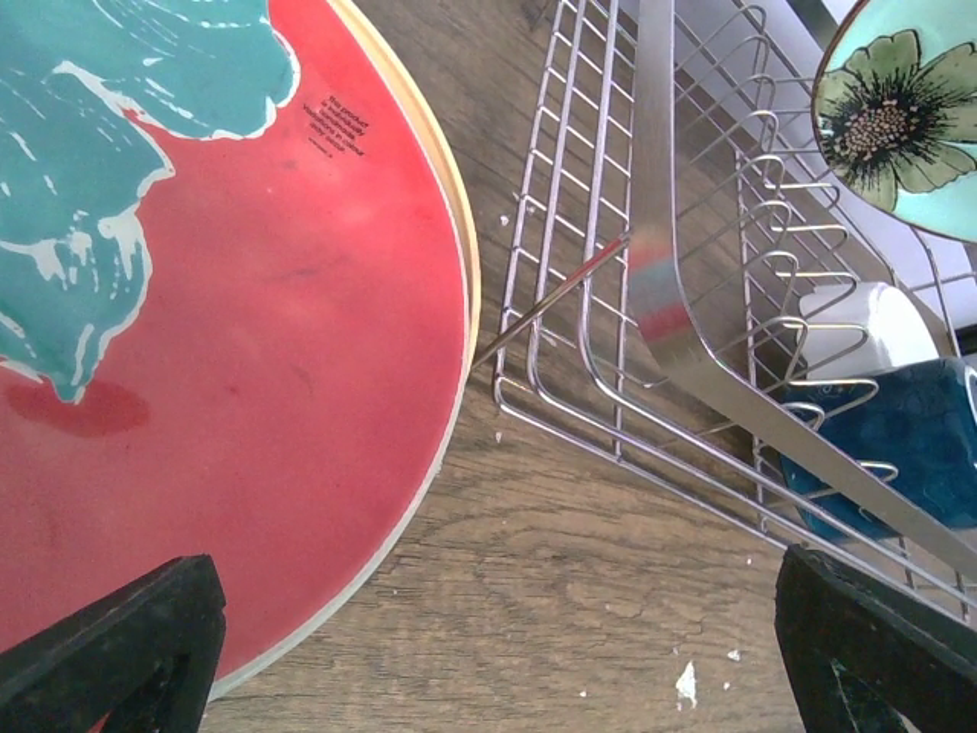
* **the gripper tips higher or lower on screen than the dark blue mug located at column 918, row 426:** lower
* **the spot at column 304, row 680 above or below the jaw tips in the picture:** below
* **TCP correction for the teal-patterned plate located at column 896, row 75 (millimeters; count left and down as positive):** (-168, -80)
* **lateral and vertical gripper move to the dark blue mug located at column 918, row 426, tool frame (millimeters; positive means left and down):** (-207, 75)
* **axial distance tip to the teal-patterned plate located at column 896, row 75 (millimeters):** 206
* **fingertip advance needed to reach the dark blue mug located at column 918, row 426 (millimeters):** 180
